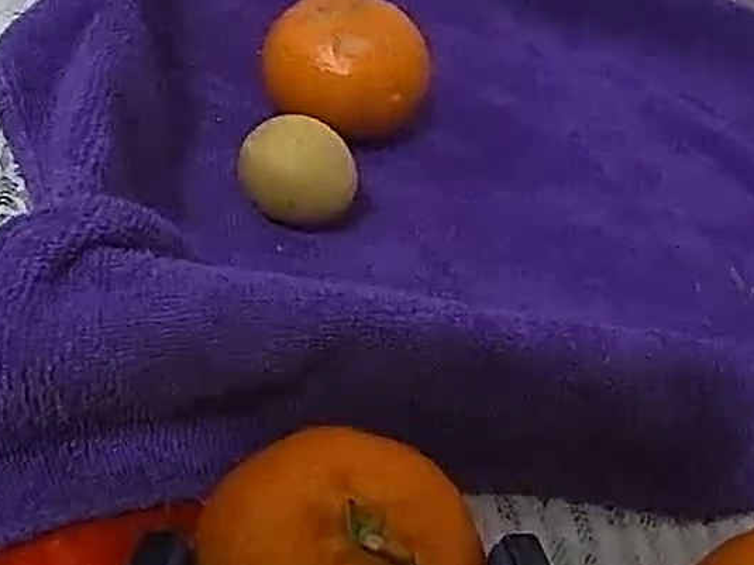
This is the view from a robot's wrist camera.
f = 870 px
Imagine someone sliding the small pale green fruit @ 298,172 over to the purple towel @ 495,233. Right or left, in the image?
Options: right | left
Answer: right
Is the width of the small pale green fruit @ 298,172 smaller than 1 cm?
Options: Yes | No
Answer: No
